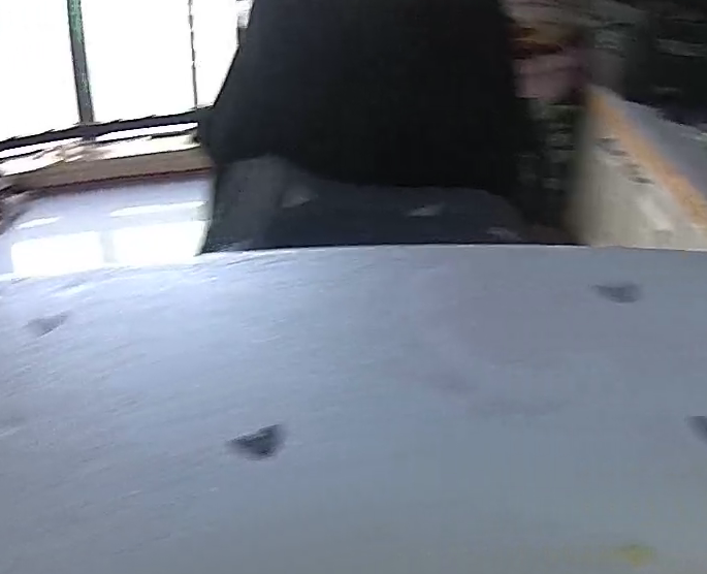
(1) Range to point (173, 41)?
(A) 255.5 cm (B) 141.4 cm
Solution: A
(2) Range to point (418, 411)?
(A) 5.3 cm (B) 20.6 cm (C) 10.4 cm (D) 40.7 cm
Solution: D
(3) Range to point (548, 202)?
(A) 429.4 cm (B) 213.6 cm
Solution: B
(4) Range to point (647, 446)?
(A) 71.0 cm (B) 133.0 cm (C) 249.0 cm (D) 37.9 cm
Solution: D
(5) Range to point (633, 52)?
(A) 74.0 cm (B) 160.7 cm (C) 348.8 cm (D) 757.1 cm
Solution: B
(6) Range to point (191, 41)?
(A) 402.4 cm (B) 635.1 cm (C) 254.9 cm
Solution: C
